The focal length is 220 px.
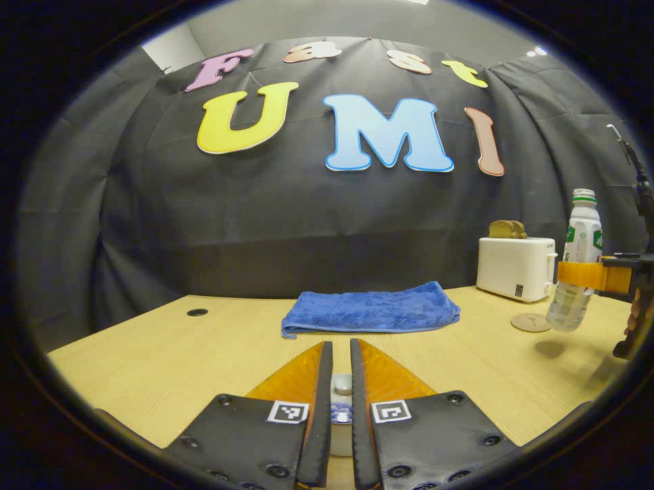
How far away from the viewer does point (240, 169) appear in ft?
1.839

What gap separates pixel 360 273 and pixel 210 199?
0.499m

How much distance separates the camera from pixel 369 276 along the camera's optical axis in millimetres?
568

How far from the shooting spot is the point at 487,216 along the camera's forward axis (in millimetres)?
542

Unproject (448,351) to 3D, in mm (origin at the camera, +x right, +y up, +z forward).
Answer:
(186, -187, 259)

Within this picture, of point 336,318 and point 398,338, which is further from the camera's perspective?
point 336,318

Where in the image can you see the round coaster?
(531, 322)

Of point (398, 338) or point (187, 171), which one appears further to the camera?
point (187, 171)

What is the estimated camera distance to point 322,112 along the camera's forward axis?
54.8 centimetres

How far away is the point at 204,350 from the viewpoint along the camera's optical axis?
0.304 metres

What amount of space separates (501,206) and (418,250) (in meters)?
0.362

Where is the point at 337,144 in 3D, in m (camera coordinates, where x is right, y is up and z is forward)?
(0.026, 0.320, 0.550)

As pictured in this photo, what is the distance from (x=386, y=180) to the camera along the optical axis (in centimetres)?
55.0

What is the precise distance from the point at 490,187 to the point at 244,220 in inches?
30.29

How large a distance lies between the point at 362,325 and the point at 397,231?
30.8 cm

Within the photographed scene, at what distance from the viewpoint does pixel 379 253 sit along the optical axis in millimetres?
562

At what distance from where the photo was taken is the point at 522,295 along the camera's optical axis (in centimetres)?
34.2

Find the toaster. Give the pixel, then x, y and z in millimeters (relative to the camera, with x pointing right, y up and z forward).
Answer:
(515, 267), at (448, -59, 372)
